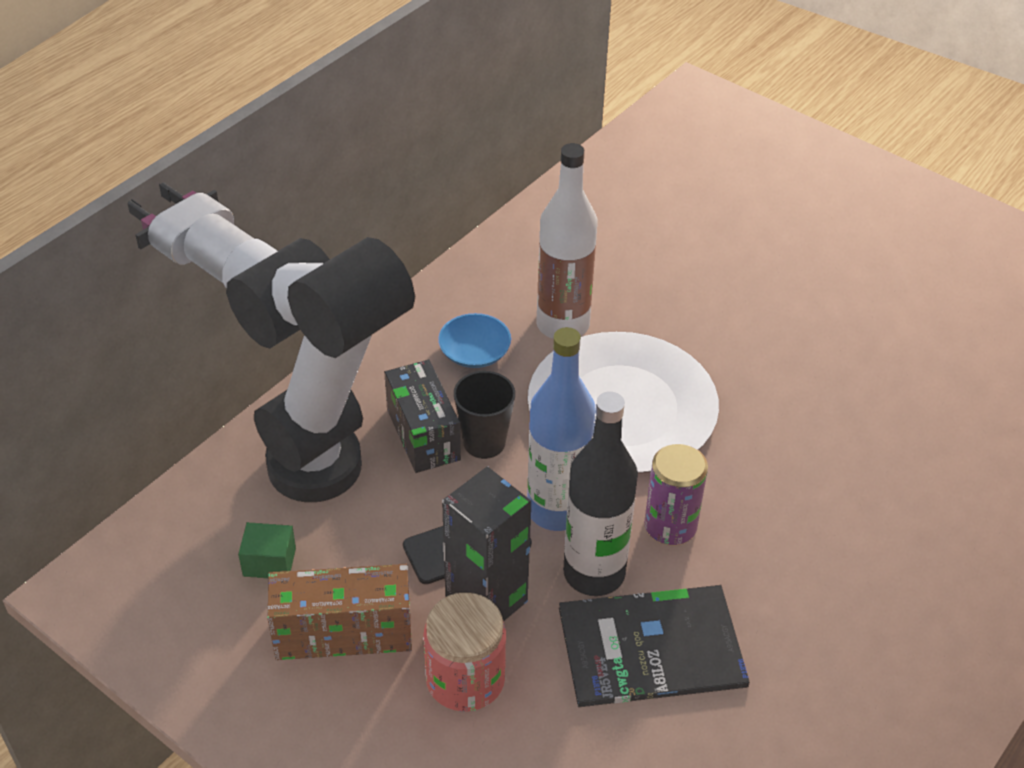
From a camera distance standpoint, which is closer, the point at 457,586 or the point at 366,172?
the point at 457,586

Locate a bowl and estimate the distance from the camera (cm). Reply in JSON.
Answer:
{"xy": [474, 340], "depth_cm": 199.0}

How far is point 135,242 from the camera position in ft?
6.016

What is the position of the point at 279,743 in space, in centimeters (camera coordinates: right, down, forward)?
(-25.4, 39.3, 156.5)

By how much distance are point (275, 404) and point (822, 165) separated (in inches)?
40.38

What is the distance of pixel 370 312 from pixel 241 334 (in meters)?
0.683

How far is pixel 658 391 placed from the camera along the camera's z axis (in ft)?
6.328

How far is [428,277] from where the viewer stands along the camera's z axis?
82.02 inches

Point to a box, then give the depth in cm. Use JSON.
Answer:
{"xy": [488, 541], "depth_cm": 153.4}

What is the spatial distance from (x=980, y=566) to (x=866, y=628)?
17.9 cm

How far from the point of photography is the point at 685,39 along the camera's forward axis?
4.102 m

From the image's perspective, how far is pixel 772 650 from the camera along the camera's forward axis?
165.6cm

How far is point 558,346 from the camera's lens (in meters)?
1.572

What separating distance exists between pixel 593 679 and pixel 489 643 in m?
0.156

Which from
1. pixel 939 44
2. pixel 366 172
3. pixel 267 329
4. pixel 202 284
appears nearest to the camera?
pixel 267 329

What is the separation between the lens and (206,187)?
1.893 m

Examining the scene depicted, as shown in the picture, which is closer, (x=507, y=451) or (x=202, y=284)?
(x=507, y=451)

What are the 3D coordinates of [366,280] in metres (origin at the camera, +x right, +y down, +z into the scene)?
(-0.150, -0.106, 1.471)

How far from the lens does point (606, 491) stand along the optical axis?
1.565 metres
